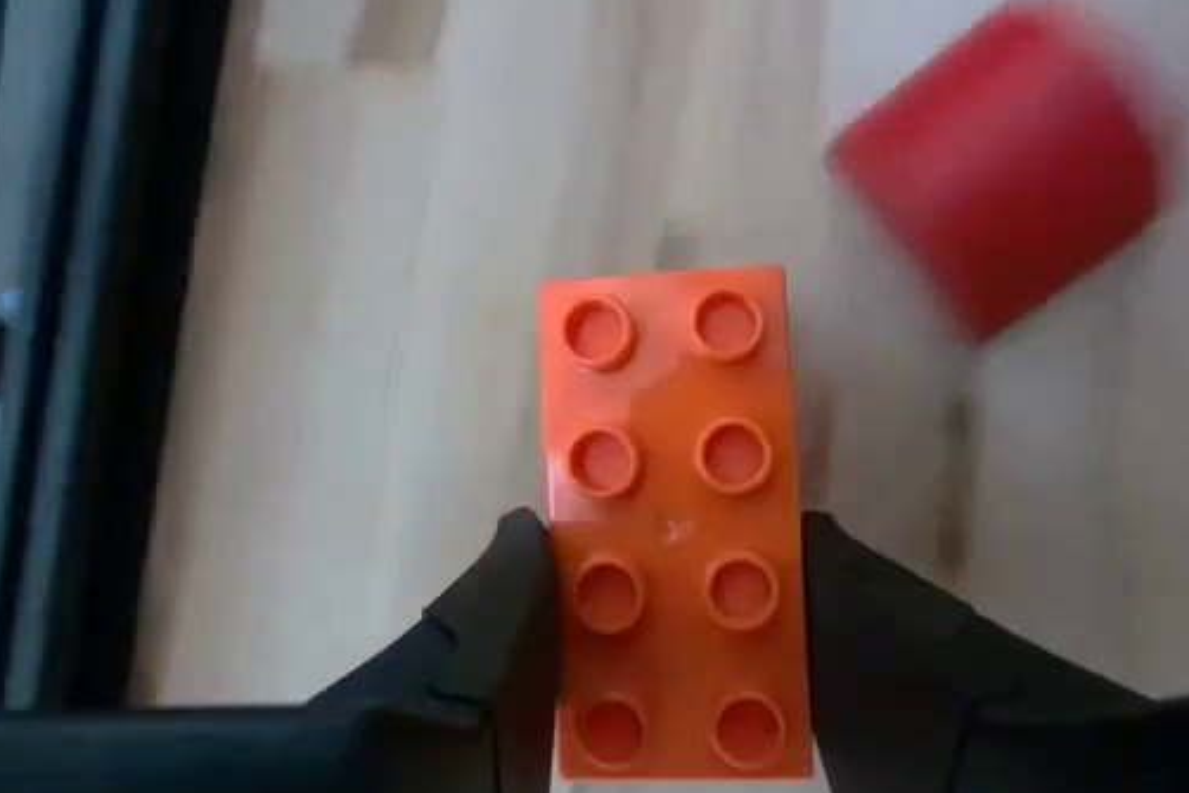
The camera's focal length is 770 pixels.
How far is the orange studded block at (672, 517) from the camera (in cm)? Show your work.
Actual size ≈ 6.2 cm
Opposite edges: (660, 275), (686, 776)
Apparent size = √((686 − 660)² + (776 − 275)²) = 502 px
Distance from the camera = focal length × actual size ÷ apparent size = 770 × 6.2 ÷ 502 = 9.5 cm
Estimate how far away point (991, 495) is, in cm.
10.5
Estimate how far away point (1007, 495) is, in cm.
10.4
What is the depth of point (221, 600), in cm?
13.9
